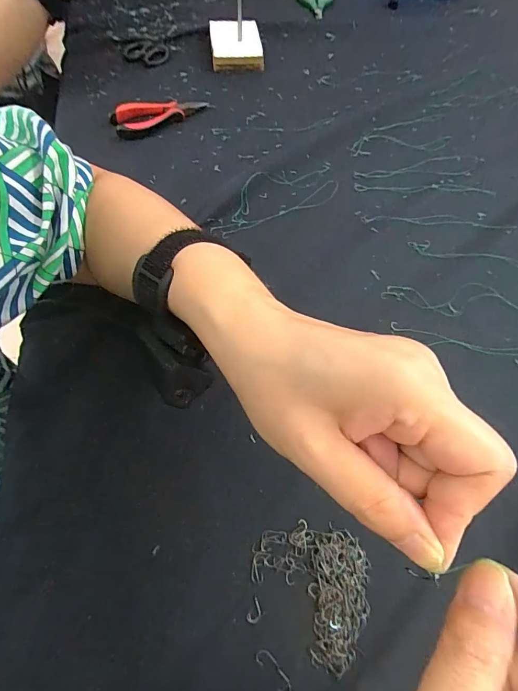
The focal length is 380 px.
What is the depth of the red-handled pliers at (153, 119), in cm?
45.6
